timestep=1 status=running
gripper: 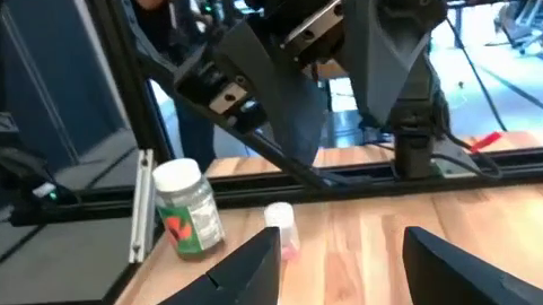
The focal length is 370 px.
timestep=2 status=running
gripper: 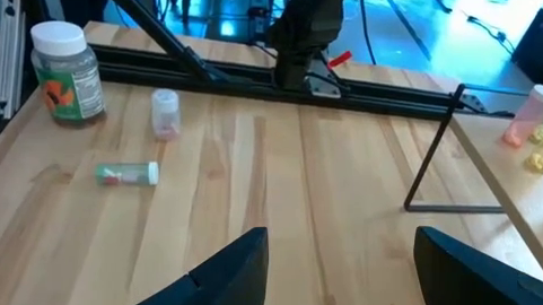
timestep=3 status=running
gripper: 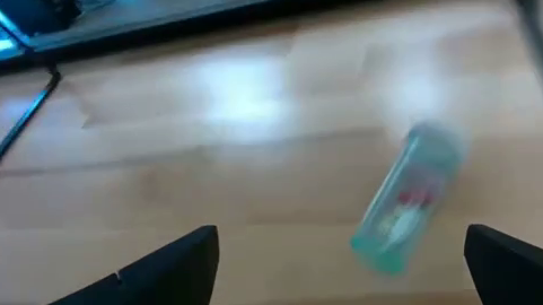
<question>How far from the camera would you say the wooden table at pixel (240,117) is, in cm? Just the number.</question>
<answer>23.3</answer>
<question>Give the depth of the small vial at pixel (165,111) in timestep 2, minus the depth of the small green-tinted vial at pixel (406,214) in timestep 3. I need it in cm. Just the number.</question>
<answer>30.0</answer>
